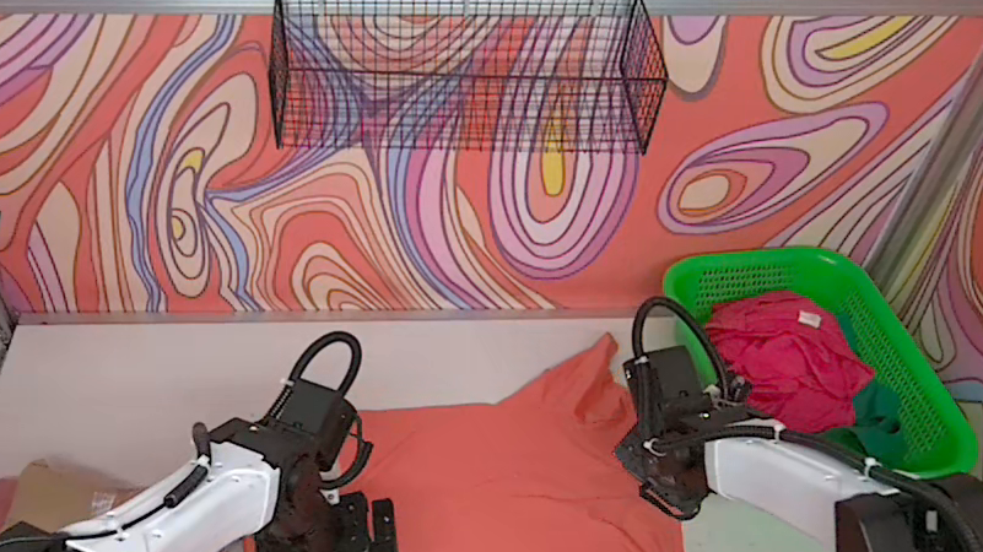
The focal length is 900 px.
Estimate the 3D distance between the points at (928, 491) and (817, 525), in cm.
7.4
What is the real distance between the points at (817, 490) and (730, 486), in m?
0.109
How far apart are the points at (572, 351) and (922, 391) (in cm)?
41.5
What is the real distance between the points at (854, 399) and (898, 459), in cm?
8.6
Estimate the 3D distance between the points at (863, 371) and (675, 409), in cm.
42.5
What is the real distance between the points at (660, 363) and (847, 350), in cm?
44.2
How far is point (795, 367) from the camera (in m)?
1.093
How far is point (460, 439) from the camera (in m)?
1.099
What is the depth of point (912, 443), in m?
1.061
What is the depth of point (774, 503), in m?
0.667
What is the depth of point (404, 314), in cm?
128.8
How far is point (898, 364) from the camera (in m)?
1.091
